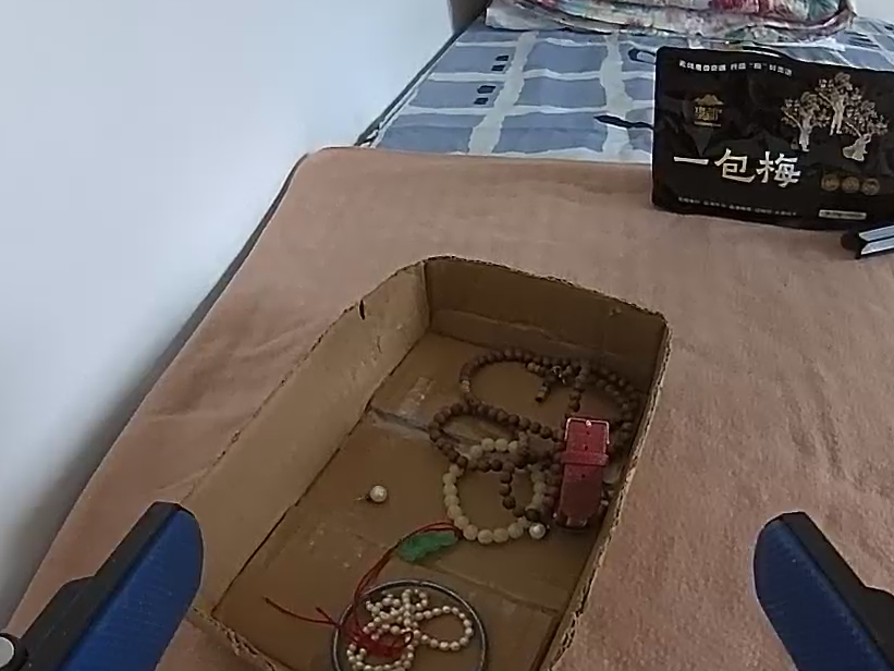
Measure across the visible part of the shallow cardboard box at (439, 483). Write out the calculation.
Real span ≈ 18.3 cm
Edge pixels: (267, 399), (598, 561)
Apparent span = sqrt((598 - 267)^2 + (561 - 399)^2) = 369 px
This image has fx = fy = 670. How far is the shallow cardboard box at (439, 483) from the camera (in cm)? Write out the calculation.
Distance = focal length * real span / apparent span = 670 * 18.3 / 369 = 33.2 cm
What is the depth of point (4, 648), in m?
0.065
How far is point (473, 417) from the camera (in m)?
0.382
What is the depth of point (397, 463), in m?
0.362
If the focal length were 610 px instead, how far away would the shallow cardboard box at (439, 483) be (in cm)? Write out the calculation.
Distance = focal length * real span / apparent span = 610 * 18.3 / 369 = 30.3 cm
